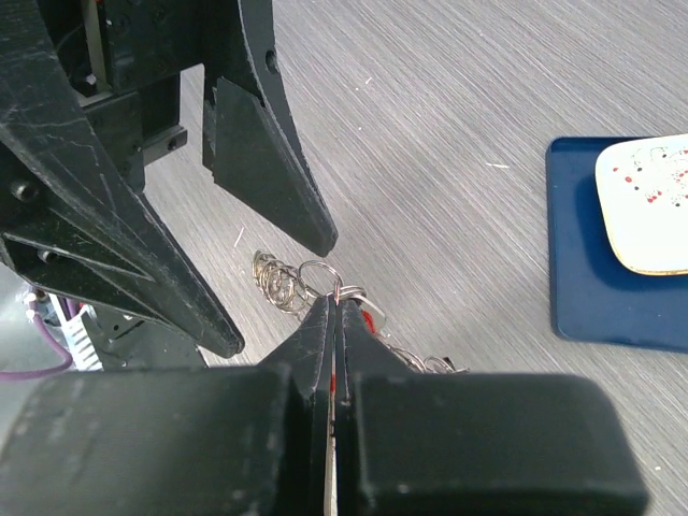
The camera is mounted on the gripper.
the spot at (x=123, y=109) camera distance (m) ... 0.143
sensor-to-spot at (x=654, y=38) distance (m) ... 0.456
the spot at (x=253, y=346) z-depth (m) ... 0.431
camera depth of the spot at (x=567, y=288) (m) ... 0.393
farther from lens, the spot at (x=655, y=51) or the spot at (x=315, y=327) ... spot at (x=655, y=51)
